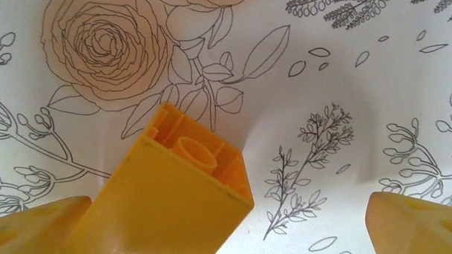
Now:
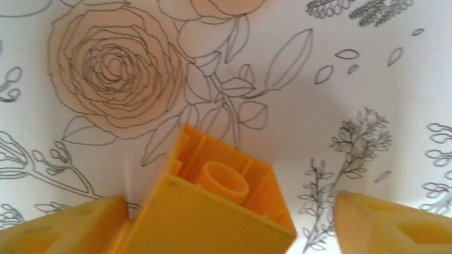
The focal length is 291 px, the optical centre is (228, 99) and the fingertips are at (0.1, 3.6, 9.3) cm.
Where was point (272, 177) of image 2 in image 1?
[241, 160]
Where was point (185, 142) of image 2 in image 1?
[163, 117]
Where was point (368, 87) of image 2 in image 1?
[336, 84]
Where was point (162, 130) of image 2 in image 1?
[144, 106]
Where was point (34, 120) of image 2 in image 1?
[22, 85]
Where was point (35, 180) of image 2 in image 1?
[17, 142]
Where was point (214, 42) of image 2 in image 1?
[200, 29]
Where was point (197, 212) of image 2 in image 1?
[168, 173]
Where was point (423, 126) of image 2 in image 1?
[383, 125]
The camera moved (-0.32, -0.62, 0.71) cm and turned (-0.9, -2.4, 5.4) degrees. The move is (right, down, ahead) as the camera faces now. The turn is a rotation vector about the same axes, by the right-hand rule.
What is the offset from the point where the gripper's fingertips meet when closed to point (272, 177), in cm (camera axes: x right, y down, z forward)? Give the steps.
In image 1: (241, 160)
Lens distortion: small
Without the rotation = (241, 160) rotated by (0.9, 2.4, -5.4) degrees = (259, 153)
Shift in y = 153 - 177 = -24 px
Pixels from centre = 153 - 99 = 54 px
Depth = (focal length * move down - pixels from centre * move ahead) / shift = (291 * (-0.62) - 54 * 0.71) / (-24) = (-180.42 - 38.34) / (-24) = -218.76 / (-24) = 9.1 cm
Right of the camera = (x - centre x) * depth / focal length = (272 - 228) * 9.1 / 291 = 1.4 cm
Down from the camera = (y - centre y) * depth / focal length = (177 - 99) * 9.1 / 291 = 2.4 cm
From the fingertips = (right, down, depth) - fingertips = (1.4, 2.4, 9.1) - (0.1, 3.6, 9.3) = (1.3, -1.2, -0.2) cm
Is that point where the fingertips would close? maybe
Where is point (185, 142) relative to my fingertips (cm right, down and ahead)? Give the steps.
In image 1: (163, 117)
Lens distortion: small
Without the rotation = (163, 117) rotated by (0.9, 2.4, -5.4) degrees = (177, 118)
Shift in y = 118 - 142 = -24 px
Pixels from centre = 118 - 99 = 19 px
Depth = (focal length * move down - pixels from centre * move ahead) / shift = (291 * (-0.62) - 19 * 0.71) / (-24) = (-180.42 - 13.49) / (-24) = -193.91 / (-24) = 8.1 cm
Right of the camera = (x - centre x) * depth / focal length = (185 - 228) * 8.1 / 291 = -1.2 cm
Down from the camera = (y - centre y) * depth / focal length = (142 - 99) * 8.1 / 291 = 1.2 cm
From the fingertips = (right, down, depth) - fingertips = (-1.2, 1.2, 8.1) - (0.1, 3.6, 9.3) = (-1.3, -2.4, -1.2) cm
Is that point where the fingertips would close? no
